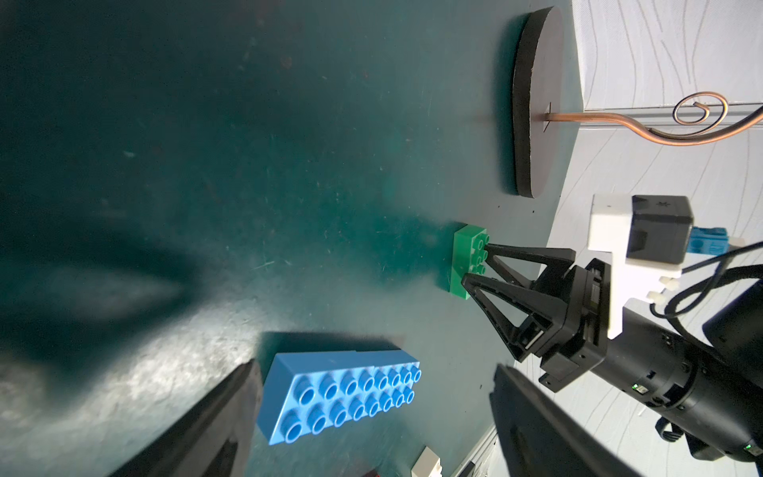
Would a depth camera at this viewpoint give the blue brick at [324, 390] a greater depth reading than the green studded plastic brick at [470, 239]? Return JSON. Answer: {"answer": "no"}
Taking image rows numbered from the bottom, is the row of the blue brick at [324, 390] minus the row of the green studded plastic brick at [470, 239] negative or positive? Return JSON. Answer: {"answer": "negative"}
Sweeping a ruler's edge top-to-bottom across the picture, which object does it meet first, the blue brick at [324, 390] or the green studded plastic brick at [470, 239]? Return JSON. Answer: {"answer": "the green studded plastic brick"}
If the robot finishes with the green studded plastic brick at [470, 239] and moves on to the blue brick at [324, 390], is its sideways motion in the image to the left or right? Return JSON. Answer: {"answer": "left"}
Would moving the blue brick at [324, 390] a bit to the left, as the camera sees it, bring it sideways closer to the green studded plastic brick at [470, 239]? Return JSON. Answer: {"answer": "no"}
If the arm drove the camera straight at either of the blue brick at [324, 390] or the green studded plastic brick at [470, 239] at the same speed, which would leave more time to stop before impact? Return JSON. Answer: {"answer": "the green studded plastic brick"}
